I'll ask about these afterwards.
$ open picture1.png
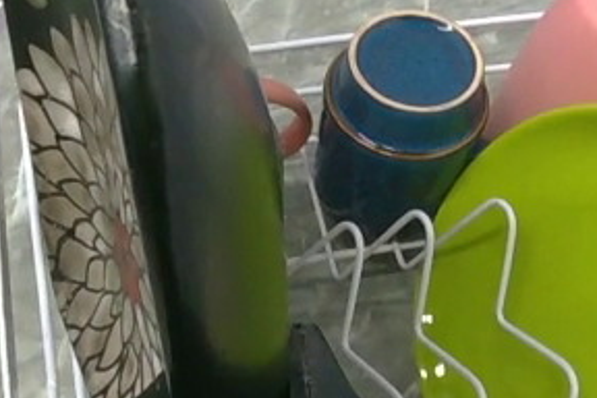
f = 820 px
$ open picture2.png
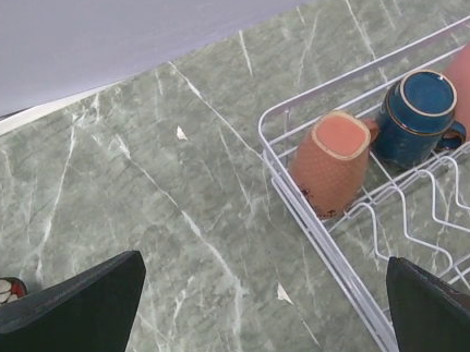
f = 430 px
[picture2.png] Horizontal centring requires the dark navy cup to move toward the left.
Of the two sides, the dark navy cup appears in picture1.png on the right.
